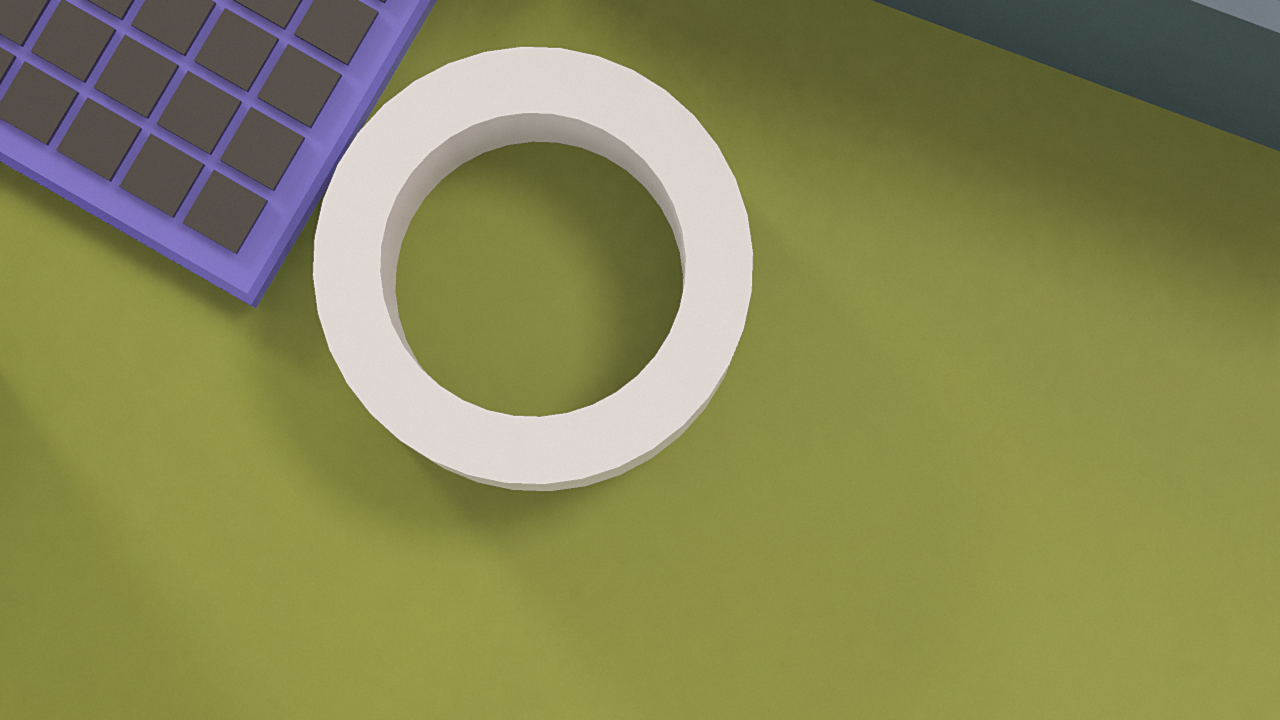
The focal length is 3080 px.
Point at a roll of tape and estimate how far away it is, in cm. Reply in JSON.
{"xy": [476, 125], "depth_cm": 77.1}
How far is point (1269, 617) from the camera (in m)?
0.806
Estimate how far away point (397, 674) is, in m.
0.805
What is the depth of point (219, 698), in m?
0.804
